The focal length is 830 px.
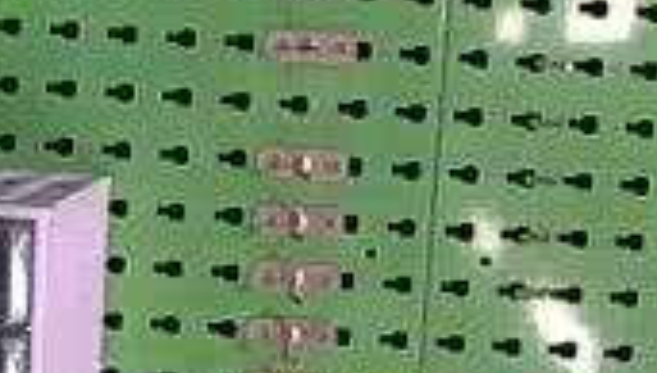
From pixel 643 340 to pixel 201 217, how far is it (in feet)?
1.322

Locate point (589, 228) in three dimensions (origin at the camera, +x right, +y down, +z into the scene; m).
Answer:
(0.228, 0.036, 0.724)

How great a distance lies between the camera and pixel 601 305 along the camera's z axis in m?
0.736

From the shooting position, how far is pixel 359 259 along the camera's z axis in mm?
734

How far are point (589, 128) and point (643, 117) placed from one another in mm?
48

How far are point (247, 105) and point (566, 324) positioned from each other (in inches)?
13.42

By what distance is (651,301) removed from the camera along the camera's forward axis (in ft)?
2.409

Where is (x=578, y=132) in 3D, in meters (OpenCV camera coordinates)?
(0.216, -0.047, 0.711)

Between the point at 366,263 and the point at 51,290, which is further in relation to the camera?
the point at 366,263

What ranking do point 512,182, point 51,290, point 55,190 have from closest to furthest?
1. point 51,290
2. point 55,190
3. point 512,182

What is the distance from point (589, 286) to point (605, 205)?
0.238 ft

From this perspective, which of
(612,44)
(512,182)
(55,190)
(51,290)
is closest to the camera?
(51,290)

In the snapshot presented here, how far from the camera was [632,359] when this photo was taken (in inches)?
29.29

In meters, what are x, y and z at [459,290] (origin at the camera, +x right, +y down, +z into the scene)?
(0.119, 0.093, 0.763)

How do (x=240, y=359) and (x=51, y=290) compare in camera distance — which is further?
(x=240, y=359)

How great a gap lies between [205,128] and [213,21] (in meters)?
0.093

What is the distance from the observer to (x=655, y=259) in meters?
0.728

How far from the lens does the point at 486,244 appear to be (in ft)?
2.392

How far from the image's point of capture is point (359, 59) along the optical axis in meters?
0.723

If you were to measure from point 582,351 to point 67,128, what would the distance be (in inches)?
19.28

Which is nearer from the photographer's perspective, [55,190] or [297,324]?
[55,190]

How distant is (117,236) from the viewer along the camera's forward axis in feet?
2.411

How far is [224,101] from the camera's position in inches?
28.80
